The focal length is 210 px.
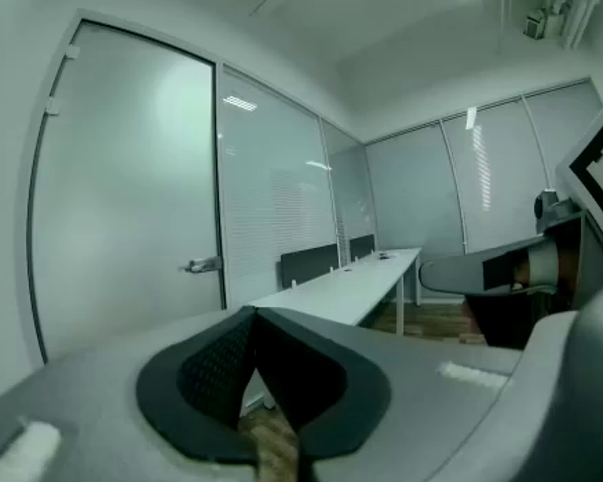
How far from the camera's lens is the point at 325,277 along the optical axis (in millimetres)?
1692

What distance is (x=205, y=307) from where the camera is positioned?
0.97m

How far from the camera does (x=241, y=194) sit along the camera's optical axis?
3.832 feet

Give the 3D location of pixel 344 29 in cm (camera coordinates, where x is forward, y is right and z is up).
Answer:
(212.3, 82.0, 293.7)

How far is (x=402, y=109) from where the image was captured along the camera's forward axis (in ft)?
8.27

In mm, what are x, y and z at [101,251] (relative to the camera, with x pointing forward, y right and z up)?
(584, -773, -72)

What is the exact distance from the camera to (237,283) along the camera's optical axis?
1.13 metres

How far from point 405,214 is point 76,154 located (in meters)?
3.23

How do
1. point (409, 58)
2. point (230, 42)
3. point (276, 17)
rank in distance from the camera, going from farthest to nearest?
point (409, 58) → point (276, 17) → point (230, 42)

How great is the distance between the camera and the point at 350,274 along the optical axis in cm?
169.7

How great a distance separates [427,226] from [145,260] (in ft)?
9.75

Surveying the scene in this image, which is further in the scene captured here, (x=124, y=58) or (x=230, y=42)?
(x=230, y=42)

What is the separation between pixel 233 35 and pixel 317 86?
121.0cm

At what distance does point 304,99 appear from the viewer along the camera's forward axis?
1817mm

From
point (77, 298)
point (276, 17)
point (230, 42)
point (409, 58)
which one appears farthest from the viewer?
point (409, 58)

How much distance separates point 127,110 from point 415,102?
3.25m

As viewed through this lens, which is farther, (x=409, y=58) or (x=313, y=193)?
(x=409, y=58)

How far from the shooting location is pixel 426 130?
2426mm

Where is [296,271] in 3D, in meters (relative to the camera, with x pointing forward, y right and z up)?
(1.454, -0.030, -0.214)

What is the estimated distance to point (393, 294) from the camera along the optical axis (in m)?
2.88

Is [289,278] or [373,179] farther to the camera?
[373,179]

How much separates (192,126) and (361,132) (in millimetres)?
2699

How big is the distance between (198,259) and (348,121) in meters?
2.73
